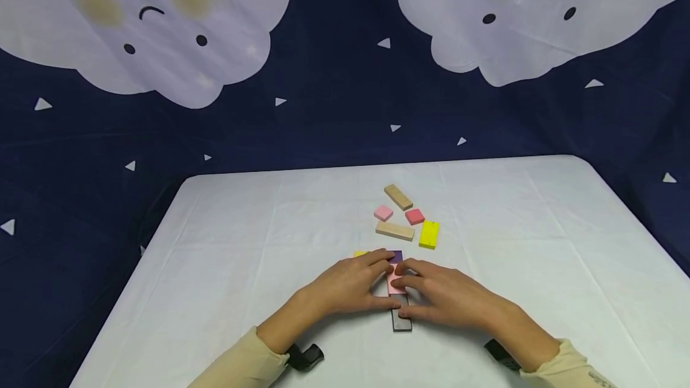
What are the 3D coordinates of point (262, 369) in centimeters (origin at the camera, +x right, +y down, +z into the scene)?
(-10.6, 24.8, 36.6)

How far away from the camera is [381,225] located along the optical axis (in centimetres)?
60.0

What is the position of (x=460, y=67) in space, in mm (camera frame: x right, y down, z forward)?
(207, -251, 510)

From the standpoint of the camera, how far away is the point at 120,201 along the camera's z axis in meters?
0.628

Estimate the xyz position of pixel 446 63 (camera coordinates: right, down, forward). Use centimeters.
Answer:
(17.9, -25.6, 50.0)

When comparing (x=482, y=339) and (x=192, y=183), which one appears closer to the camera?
(x=482, y=339)

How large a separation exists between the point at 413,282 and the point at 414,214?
7.78 inches

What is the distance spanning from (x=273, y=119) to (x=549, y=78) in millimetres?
549

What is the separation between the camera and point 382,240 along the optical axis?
0.577 m

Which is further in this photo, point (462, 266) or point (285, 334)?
point (462, 266)

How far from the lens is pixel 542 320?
0.455 m

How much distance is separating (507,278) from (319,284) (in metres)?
0.327

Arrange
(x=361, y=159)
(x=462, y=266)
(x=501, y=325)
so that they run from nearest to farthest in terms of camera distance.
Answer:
(x=501, y=325), (x=462, y=266), (x=361, y=159)

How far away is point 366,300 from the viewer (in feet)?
1.458

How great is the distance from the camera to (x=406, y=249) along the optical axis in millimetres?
553

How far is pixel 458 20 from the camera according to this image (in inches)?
17.99

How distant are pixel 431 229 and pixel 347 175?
26.1 cm

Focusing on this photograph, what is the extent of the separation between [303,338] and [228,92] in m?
0.519

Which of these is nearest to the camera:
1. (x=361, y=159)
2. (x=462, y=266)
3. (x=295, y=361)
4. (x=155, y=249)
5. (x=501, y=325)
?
(x=501, y=325)

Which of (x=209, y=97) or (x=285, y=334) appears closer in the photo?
(x=285, y=334)

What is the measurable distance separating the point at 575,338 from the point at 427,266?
245mm

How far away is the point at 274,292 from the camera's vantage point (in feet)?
1.718

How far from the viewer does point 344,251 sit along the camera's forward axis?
22.51 inches
